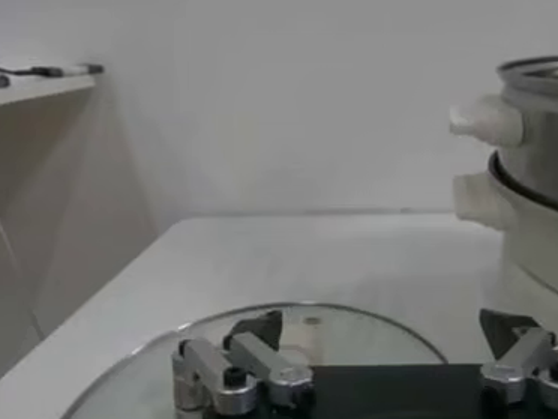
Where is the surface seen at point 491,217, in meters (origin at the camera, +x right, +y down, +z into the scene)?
(0.144, 0.005, 0.318)

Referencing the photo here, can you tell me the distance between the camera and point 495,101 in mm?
316

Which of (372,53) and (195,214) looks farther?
(195,214)

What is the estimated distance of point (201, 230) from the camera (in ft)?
2.271

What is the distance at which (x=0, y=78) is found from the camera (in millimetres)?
564

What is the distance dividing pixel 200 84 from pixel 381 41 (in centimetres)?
24.9

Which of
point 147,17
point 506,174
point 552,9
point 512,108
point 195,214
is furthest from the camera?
point 195,214

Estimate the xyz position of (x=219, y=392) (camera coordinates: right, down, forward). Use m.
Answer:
(-0.018, 0.058, 0.162)

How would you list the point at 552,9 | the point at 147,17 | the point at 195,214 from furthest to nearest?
the point at 195,214 → the point at 147,17 → the point at 552,9

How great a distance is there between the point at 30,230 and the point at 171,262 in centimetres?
33.2

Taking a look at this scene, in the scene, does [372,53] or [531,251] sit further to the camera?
[372,53]

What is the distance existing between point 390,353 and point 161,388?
0.584ft

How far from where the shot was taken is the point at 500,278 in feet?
1.179

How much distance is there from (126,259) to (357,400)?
2.283 feet

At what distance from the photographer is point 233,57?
66.0 cm

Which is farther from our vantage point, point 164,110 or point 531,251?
point 164,110

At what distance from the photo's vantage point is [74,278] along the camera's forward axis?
0.839 meters

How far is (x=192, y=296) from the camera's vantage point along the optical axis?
0.525 metres

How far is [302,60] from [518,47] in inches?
10.74

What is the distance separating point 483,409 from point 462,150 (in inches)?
21.01

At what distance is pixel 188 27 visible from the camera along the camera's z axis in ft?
2.172

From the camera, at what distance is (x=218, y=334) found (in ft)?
1.484

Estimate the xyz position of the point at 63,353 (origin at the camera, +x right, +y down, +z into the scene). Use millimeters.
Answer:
(-184, 125, 461)
